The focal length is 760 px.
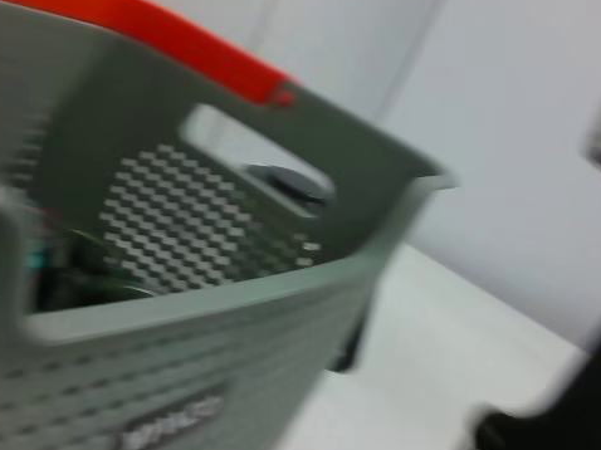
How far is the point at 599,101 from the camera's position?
876 mm

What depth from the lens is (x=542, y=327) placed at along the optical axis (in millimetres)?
890

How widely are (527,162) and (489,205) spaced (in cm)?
6.6

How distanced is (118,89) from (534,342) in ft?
1.80

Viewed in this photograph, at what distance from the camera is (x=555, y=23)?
2.909 ft

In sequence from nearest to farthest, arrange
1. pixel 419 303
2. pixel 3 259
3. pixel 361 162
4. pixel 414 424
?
1. pixel 3 259
2. pixel 361 162
3. pixel 414 424
4. pixel 419 303

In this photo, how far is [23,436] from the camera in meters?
0.20

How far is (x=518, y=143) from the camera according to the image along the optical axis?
36.22 inches

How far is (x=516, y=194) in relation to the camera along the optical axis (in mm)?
927

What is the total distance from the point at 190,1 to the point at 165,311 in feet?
1.26

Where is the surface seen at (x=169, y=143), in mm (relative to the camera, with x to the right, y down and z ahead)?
(-82, -51, 477)

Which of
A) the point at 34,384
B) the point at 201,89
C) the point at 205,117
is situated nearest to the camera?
the point at 34,384

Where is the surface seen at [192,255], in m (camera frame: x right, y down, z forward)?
(-0.067, 0.019, 0.475)

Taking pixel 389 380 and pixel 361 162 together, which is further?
pixel 389 380

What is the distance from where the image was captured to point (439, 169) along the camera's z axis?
0.38m

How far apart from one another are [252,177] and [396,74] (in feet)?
1.74

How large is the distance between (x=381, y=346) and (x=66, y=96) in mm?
334

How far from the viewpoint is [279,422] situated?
1.201 feet

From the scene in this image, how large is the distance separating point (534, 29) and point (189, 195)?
1.885ft

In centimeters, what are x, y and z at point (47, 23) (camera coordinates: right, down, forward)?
(-14.2, -11.3, 43.0)

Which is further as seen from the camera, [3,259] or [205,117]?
[205,117]

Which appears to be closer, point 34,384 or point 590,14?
point 34,384

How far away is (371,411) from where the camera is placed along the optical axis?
1.776 feet
